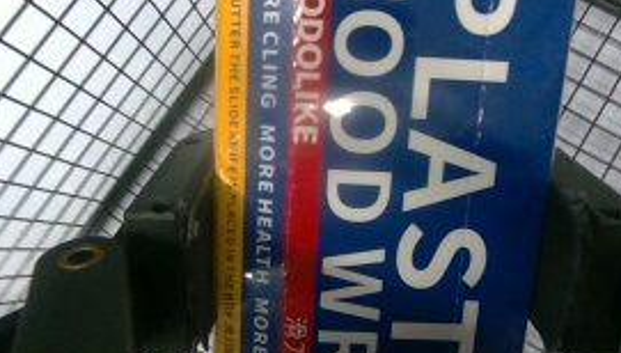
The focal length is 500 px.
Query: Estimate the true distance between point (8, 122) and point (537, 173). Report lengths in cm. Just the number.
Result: 23
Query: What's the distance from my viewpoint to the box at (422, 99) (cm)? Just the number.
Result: 6
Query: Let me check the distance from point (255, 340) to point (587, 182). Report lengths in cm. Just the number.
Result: 5
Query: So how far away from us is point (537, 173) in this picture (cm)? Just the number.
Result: 7
